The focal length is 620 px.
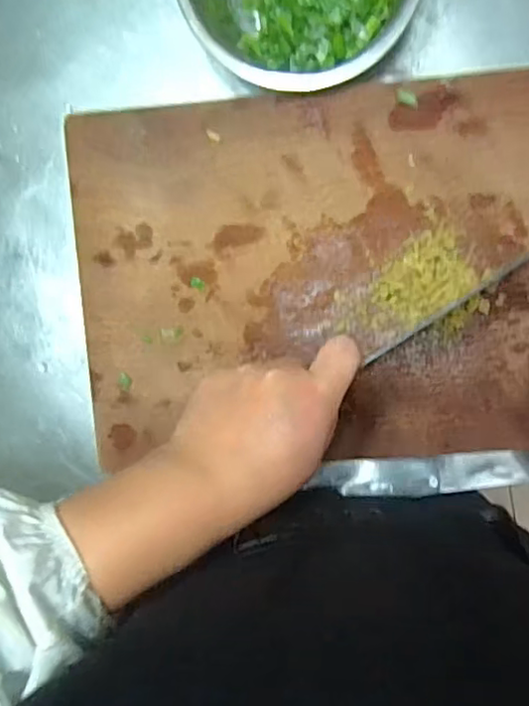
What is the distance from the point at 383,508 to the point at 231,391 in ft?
0.42

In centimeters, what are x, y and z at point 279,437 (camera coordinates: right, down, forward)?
(0.9, 4.6, 33.4)

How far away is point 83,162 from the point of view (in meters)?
0.49

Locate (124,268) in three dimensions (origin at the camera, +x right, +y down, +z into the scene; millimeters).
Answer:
(-105, -64, 488)

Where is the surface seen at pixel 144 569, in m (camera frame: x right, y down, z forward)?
(-0.057, 0.105, 0.304)

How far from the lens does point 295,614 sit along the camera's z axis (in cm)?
33.4

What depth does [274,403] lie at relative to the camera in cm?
33.9

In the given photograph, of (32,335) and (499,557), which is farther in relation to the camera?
(32,335)

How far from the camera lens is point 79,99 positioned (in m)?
0.52

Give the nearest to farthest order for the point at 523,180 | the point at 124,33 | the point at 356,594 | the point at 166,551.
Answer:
the point at 166,551
the point at 356,594
the point at 523,180
the point at 124,33

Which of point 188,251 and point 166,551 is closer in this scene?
point 166,551

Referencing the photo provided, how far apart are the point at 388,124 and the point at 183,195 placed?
0.16 metres

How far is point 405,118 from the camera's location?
44.7 cm

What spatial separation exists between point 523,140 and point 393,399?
20.9 cm

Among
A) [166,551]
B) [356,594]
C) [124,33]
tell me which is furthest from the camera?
[124,33]

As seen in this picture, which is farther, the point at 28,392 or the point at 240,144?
the point at 28,392

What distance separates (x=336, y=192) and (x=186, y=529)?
0.886 feet

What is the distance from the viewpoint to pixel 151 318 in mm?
486

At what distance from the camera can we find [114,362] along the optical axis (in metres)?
0.49

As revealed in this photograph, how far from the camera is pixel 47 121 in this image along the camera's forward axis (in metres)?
0.52

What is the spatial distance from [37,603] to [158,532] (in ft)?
0.20

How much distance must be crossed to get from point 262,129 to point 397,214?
118 mm

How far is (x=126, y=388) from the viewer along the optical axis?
0.49 m
